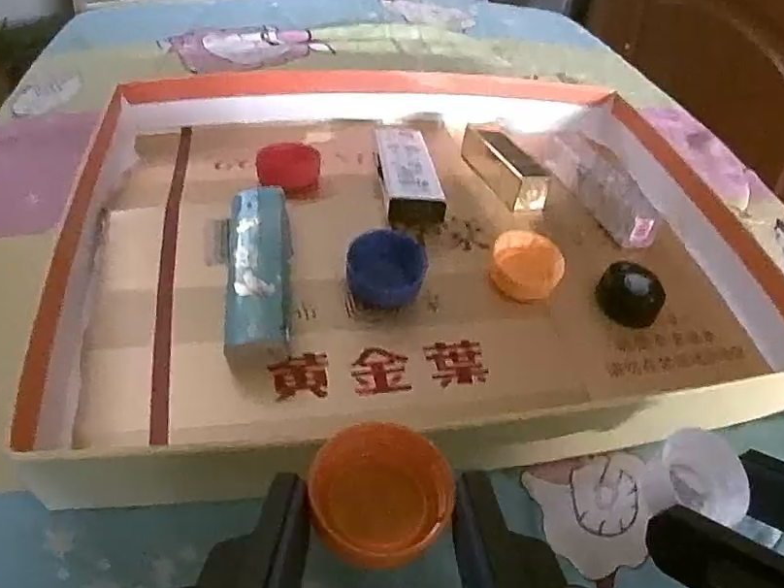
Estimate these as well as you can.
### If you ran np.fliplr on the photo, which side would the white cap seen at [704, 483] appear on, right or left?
Left.

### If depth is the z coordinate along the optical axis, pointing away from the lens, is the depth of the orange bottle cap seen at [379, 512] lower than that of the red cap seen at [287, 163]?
Yes.

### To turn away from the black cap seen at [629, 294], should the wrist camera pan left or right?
Left.

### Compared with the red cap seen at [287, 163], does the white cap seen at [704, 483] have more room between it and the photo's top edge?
Yes.

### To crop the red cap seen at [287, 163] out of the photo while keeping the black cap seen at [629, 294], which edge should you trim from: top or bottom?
Top.

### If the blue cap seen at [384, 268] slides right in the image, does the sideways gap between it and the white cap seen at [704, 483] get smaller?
Yes.

